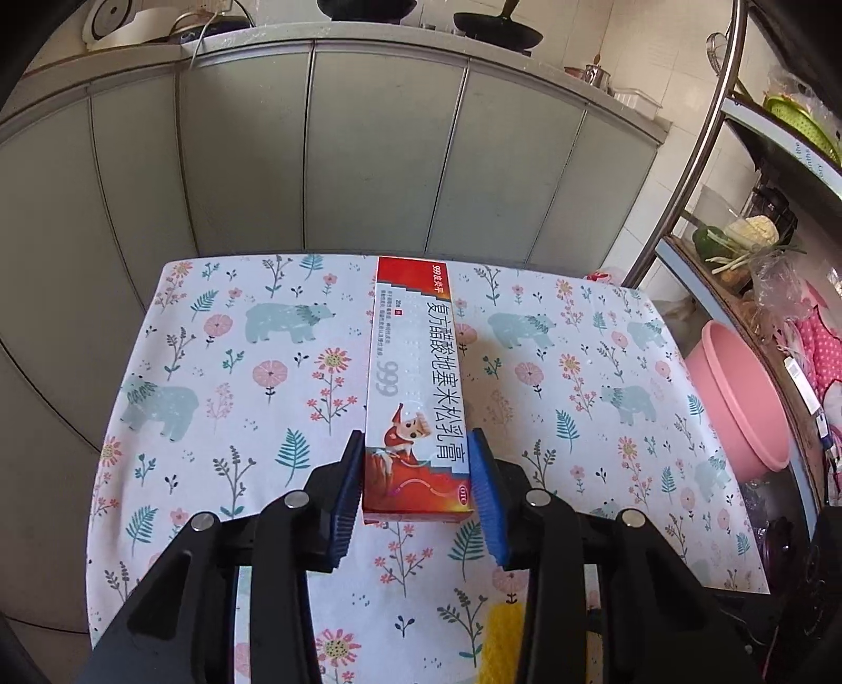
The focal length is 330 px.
Measure the width of the red medicine box at (416,389) from the image. Measure in centimetres.

3.7 centimeters

Between the floral counter at (237,369) and the red medicine box at (416,389), which is further from where the shot was taken?

the floral counter

How far are the red medicine box at (416,389) and the floral counter at (237,369) from each other in centimetres?

13.0 centimeters

